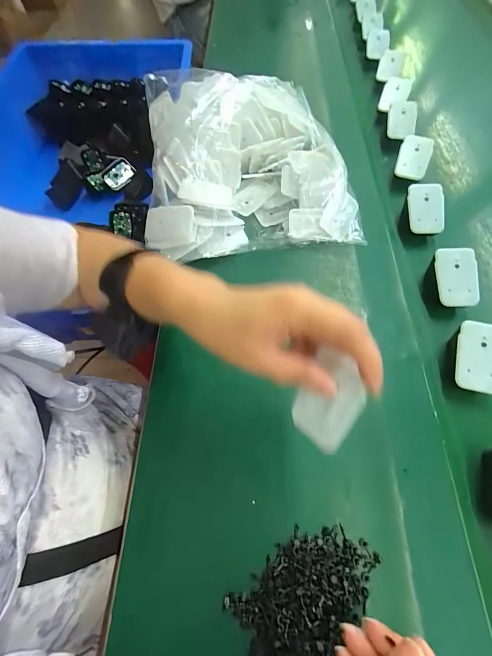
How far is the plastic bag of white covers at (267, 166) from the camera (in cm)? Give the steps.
Edges: (144, 238), (364, 238)
Physical size ≈ 32.7 cm
Apparent size = 364 - 144 = 220 px
Focal length ≈ 300 px
Distance from the camera = focal length × physical size / apparent size = 300 × 32.7 / 220 = 44.6 cm
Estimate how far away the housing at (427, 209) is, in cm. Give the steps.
Edges: (425, 183), (425, 235)
Physical size ≈ 6.8 cm
Apparent size = 235 - 183 = 52 px
Distance from the camera = focal length × physical size / apparent size = 300 × 6.8 / 52 = 39.2 cm
